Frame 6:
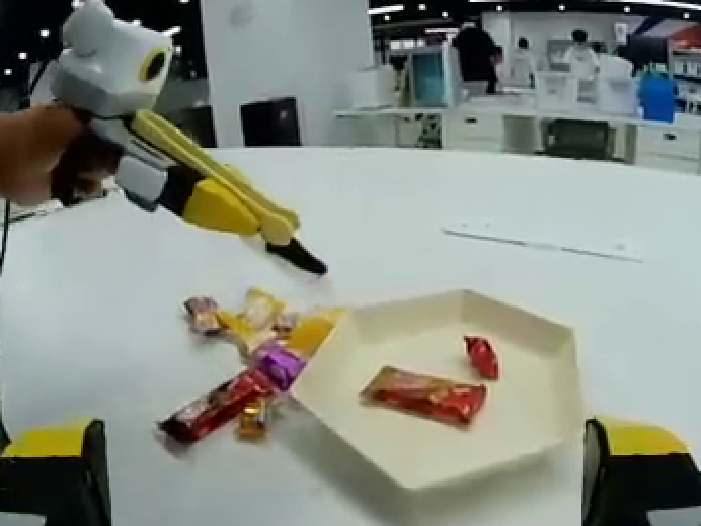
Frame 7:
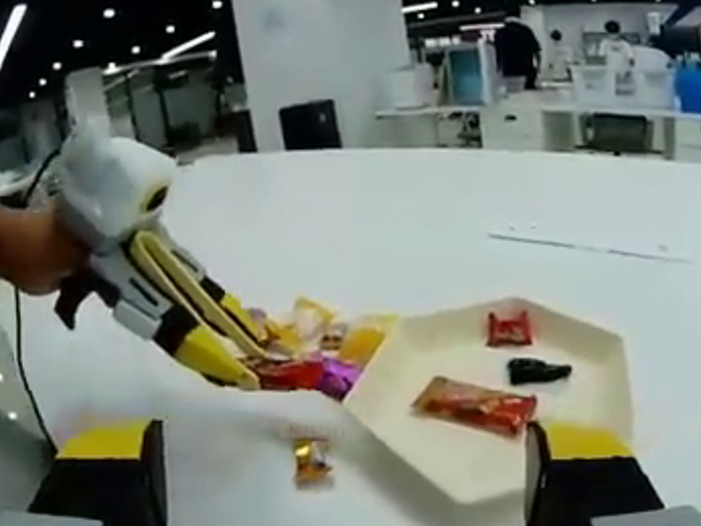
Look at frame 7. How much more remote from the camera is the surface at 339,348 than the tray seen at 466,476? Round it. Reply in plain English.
The difference in camera distance, the surface at 339,348 minus the tray seen at 466,476, is 0.16 m.

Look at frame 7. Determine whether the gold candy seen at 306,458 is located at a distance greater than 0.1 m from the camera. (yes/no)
Yes

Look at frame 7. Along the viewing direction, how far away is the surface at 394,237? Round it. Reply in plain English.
The scene depth at the surface at 394,237 is 0.65 m.

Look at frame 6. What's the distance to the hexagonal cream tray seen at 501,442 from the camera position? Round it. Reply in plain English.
Judging by eye, the hexagonal cream tray seen at 501,442 is 0.25 m from the camera.

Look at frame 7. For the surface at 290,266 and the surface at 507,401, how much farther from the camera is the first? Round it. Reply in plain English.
Depth-wise, the surface at 290,266 exceeds the surface at 507,401 by 0.33 m.

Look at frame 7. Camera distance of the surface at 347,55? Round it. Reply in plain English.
The z-distance from the camera to the surface at 347,55 is 2.84 m.

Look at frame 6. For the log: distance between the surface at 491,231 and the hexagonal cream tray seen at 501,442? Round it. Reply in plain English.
Going straight from the surface at 491,231 to the hexagonal cream tray seen at 501,442 covers 0.40 m.

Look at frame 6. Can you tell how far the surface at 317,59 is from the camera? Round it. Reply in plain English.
The photo places the surface at 317,59 at a depth of 2.90 m.

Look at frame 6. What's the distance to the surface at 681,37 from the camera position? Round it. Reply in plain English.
The photo places the surface at 681,37 at a depth of 4.47 m.

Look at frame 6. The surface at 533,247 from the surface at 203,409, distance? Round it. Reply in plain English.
Straight-line distance, the surface at 533,247 to the surface at 203,409: 0.45 m.

